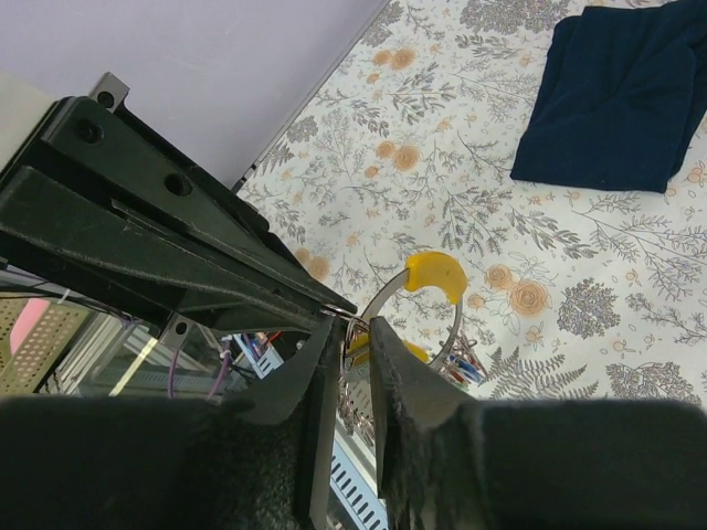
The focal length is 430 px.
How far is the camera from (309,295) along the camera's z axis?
6.27 inches

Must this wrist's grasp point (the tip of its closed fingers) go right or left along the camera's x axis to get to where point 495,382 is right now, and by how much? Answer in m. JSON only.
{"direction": "right", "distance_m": 0.149}

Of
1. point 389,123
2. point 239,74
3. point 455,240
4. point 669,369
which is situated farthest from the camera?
point 239,74

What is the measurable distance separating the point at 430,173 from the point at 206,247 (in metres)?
0.465

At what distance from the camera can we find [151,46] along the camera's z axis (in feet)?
2.025

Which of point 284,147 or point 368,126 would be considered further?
point 284,147

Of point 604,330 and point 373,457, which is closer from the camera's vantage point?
point 604,330

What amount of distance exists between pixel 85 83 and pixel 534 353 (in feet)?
2.221

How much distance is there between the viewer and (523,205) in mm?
505

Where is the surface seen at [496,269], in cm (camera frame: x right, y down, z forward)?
(16.1, 0.0, 49.9)

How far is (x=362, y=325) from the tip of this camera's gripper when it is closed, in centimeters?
1.5

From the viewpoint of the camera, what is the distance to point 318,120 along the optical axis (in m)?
0.718

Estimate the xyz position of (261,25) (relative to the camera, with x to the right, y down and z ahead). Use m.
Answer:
(-0.154, -0.393, 0.689)

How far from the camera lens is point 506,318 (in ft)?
1.564

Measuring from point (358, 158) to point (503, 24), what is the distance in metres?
0.271

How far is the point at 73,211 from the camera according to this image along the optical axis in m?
0.142

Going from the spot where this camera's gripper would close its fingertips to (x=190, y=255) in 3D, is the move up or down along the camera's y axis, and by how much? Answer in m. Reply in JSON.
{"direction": "up", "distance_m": 0.024}

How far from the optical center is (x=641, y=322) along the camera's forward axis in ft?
1.356

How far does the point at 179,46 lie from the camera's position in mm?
637

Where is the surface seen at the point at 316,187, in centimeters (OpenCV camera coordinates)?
(-6.4, -12.9, 67.6)

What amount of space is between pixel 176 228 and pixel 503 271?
40.9 cm

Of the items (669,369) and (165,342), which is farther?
(669,369)

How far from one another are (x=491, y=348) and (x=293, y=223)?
35.6 cm

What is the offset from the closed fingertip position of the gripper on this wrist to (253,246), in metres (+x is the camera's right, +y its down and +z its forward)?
(-0.038, -0.027, 0.010)

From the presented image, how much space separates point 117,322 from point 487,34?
809 millimetres

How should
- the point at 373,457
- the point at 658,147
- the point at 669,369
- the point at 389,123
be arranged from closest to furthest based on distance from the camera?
the point at 669,369 → the point at 658,147 → the point at 373,457 → the point at 389,123

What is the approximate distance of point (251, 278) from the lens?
0.514ft
